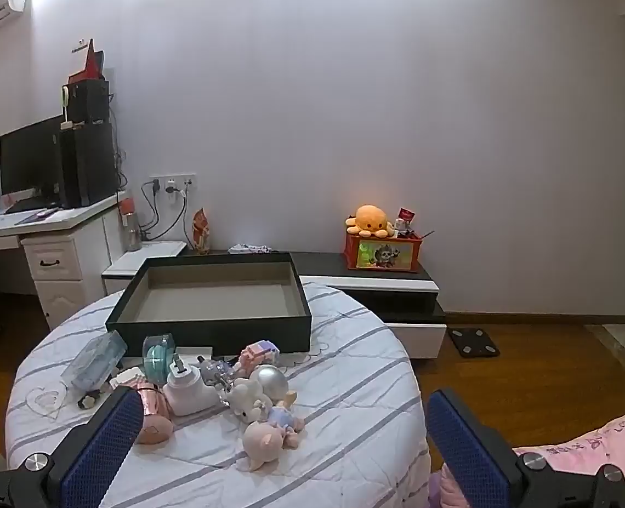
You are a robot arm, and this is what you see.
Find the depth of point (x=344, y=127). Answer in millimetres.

1516 mm

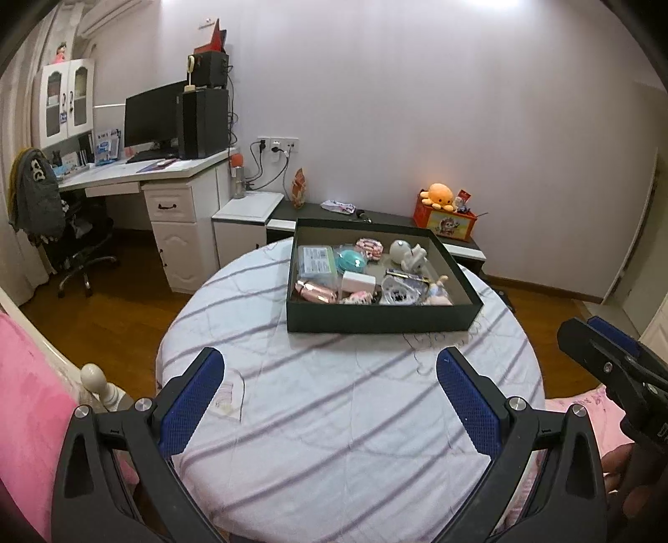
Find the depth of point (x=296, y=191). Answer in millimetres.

1388 mm

